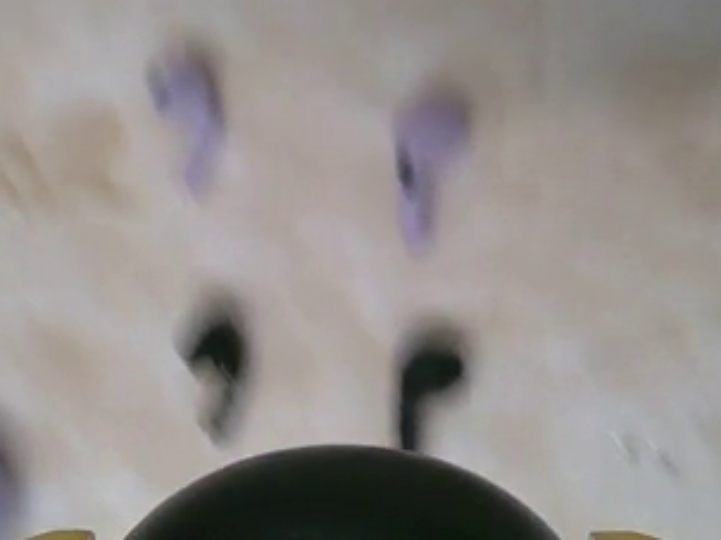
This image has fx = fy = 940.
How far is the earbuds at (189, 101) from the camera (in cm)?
23.5
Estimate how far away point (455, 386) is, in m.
0.218
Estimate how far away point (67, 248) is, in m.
0.250
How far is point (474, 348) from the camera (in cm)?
21.8
